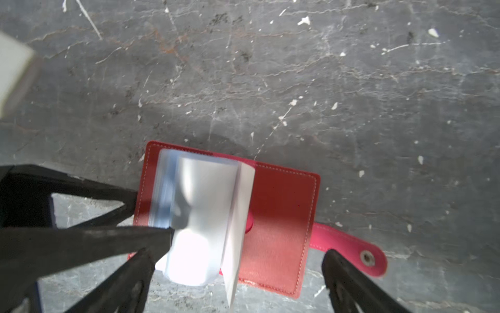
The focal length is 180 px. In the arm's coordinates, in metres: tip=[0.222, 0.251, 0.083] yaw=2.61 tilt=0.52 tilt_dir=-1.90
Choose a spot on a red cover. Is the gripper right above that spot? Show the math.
Red cover: pixel (285, 190)
Where the gripper would land: (243, 230)
Error right in the image ≈ 0.036 m
Error up in the image ≈ 0.024 m
Image right, in the arm's axes = (cos(yaw), sin(yaw)) = (cos(2.61), sin(2.61)) = (-0.862, 0.507)
Image up, in the arm's axes = (-sin(yaw), cos(yaw)) = (-0.507, -0.862)
Move = error right × image right + error up × image up = 0.036 × (-0.862, 0.507) + 0.024 × (-0.507, -0.862) = (-0.043, -0.002) m
New position = tip + move = (0.222, 0.251) + (-0.043, -0.002) = (0.179, 0.249) m
Distance to move = √((-0.043)² + (-0.002)²) = 0.043 m
Lined up (within 0.02 m)? 0.043 ≥ 0.02, so no
